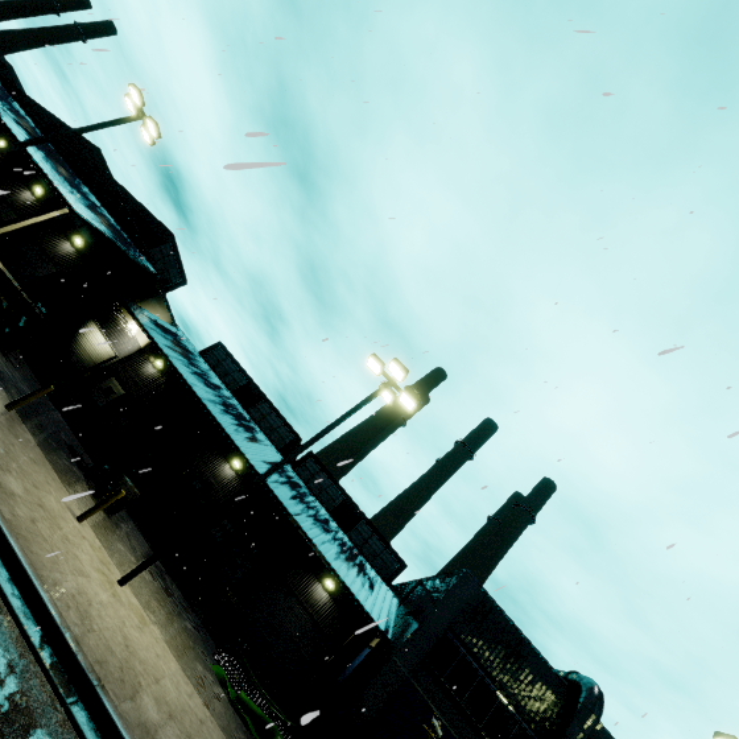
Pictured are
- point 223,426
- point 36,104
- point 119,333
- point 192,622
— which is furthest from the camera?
point 36,104

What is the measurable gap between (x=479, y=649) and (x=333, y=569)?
24.6 ft

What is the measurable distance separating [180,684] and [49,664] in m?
4.90

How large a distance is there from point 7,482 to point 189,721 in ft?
20.4

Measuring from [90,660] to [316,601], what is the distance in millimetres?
20072

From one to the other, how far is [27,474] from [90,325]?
1908 centimetres

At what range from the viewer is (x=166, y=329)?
28.9 meters

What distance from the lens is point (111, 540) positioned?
1391cm

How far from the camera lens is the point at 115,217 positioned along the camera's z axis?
92.9 ft

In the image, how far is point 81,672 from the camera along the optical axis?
641 cm

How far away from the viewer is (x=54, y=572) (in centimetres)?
789

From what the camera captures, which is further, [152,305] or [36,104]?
[36,104]

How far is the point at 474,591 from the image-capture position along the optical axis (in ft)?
63.7

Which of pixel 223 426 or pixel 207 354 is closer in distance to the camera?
pixel 223 426

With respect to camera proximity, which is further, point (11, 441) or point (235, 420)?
point (235, 420)

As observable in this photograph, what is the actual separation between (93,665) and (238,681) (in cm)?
1113

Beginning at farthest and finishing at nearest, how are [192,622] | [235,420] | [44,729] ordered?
[235,420]
[192,622]
[44,729]

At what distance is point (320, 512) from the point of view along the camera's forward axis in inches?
1023

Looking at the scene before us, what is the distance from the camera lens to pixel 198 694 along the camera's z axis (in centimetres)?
1124

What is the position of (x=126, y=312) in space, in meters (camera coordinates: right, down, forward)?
(-15.19, -3.53, 27.17)

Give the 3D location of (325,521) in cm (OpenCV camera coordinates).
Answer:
(-264, 924, 2537)

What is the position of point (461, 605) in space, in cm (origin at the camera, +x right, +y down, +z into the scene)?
(424, 1089, 1905)

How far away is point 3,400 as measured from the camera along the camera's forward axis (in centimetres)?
1275
